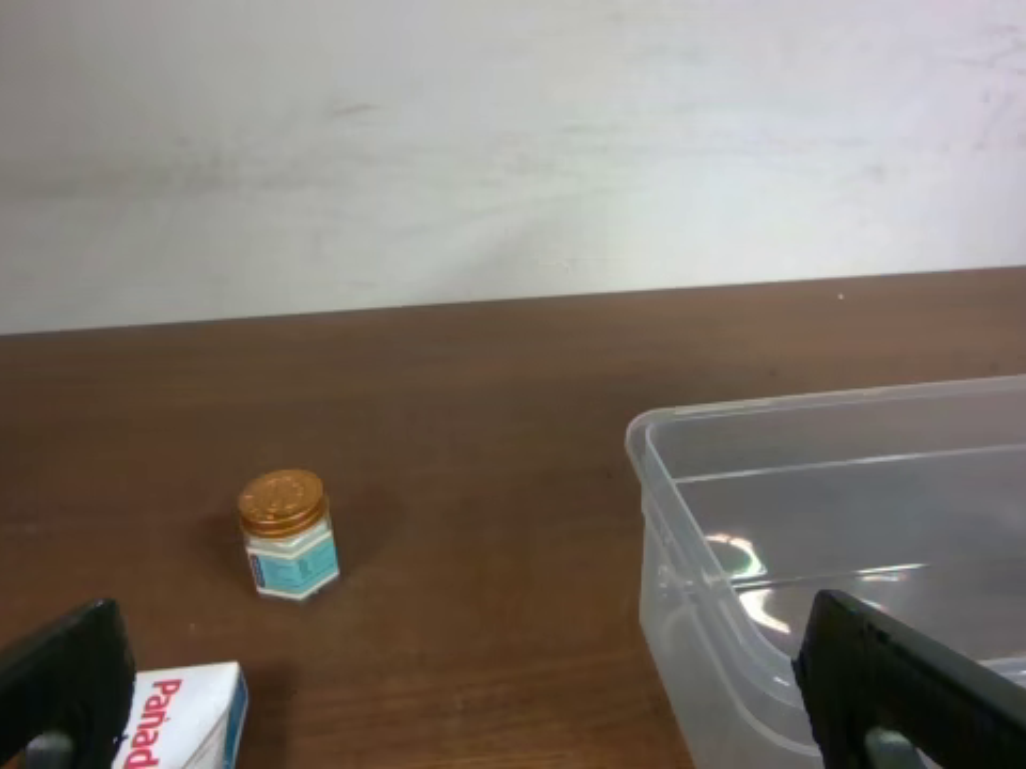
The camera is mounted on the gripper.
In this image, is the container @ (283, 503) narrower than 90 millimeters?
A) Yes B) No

A

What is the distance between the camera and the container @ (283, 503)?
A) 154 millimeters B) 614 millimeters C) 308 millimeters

C

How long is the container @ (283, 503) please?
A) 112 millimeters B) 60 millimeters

B

